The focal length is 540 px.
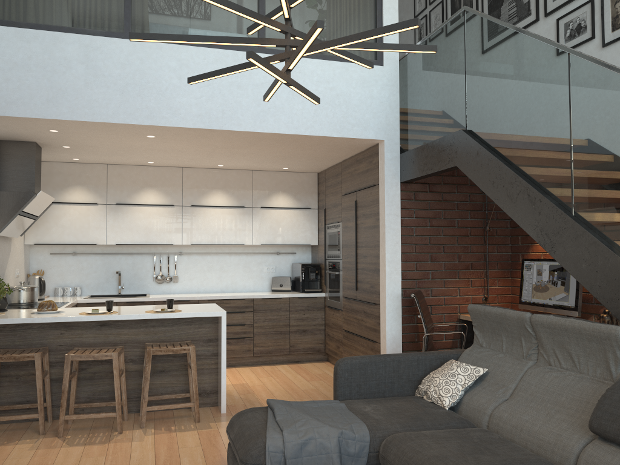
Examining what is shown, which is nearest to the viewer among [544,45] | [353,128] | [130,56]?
[544,45]

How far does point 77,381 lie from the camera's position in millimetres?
4399

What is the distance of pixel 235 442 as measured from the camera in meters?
2.87

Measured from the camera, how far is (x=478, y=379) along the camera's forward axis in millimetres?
3350

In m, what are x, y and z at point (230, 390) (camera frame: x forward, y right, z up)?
(5.25, -0.78, -1.55)

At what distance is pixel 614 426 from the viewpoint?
2.26 metres

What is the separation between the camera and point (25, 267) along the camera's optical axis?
6073 millimetres

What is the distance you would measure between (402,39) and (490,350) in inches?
217

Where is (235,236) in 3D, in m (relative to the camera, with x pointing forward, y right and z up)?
(6.68, -0.92, -0.05)

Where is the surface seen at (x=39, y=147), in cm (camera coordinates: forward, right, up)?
(524, -264, 83)

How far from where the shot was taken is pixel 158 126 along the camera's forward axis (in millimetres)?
4489

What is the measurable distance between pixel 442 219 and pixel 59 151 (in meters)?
3.92

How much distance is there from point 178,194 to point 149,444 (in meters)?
3.39

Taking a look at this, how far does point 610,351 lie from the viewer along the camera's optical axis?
2.58 metres

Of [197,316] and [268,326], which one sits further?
[268,326]

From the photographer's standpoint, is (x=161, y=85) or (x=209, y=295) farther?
(x=209, y=295)

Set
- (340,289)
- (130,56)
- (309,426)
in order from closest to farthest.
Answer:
(309,426) < (130,56) < (340,289)

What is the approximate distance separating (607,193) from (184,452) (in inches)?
120

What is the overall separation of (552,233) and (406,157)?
2004mm

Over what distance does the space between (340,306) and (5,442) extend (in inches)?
138

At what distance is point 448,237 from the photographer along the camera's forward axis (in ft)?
17.0

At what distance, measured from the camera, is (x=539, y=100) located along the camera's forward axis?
3312 mm

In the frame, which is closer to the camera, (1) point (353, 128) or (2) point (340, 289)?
(1) point (353, 128)
